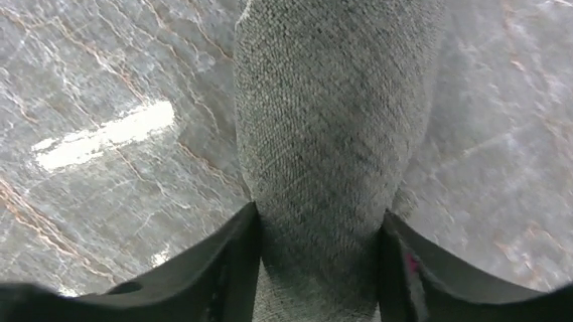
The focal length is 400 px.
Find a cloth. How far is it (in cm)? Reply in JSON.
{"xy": [338, 30], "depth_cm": 10.5}
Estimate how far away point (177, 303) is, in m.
0.064
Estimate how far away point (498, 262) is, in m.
0.201
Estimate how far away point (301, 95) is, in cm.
11.0
